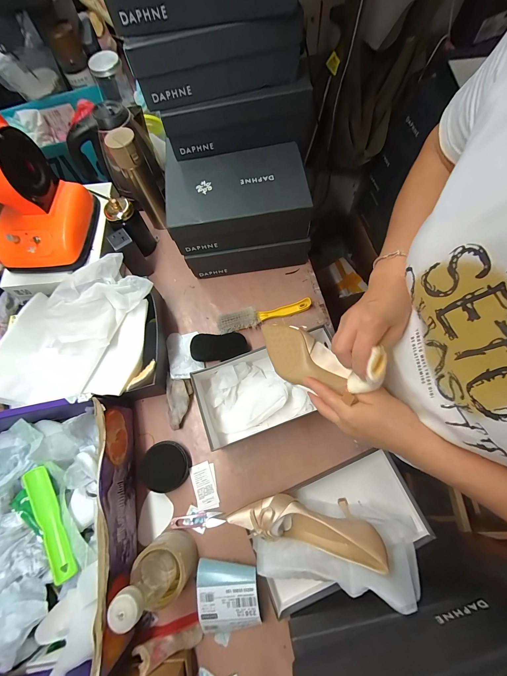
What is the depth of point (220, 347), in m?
0.601
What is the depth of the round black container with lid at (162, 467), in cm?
53.4
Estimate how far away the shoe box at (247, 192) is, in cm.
59.7
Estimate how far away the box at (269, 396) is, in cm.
56.6
